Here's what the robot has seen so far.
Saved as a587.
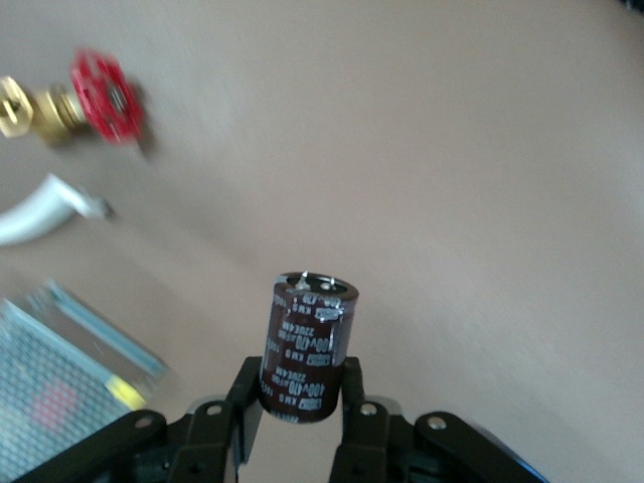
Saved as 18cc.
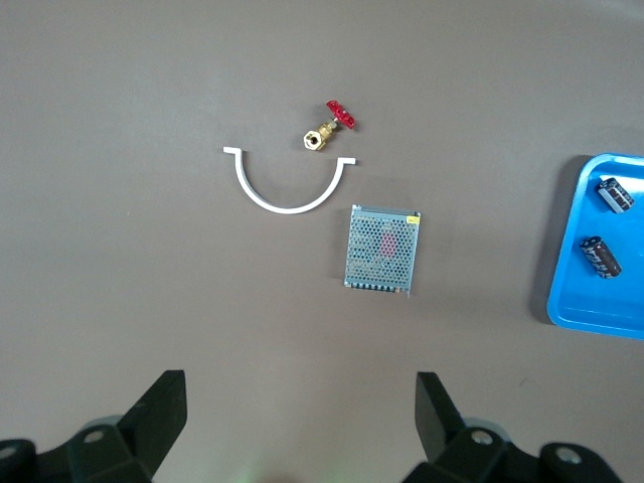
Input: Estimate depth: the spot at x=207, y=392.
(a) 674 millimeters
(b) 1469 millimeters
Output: (a) 674 millimeters
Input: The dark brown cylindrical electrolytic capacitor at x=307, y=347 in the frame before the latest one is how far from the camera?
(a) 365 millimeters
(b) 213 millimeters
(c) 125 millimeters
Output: (c) 125 millimeters
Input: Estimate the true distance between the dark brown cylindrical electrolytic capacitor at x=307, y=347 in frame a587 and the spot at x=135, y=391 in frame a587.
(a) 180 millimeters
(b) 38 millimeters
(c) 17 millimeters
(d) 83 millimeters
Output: (a) 180 millimeters
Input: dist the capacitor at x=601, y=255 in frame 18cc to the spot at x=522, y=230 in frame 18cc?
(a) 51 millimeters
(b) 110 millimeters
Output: (b) 110 millimeters
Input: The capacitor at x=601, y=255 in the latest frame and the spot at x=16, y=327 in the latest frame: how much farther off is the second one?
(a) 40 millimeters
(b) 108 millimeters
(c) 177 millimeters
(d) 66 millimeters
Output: (b) 108 millimeters
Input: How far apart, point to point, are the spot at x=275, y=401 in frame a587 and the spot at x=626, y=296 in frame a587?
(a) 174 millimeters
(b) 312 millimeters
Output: (b) 312 millimeters
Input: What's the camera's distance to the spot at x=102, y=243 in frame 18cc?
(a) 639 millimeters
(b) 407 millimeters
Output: (a) 639 millimeters
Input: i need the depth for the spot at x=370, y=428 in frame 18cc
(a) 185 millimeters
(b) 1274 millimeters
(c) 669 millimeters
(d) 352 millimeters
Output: (c) 669 millimeters
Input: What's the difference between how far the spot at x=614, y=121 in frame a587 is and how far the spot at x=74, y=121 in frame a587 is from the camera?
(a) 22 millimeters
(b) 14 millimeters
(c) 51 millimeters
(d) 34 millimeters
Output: (c) 51 millimeters
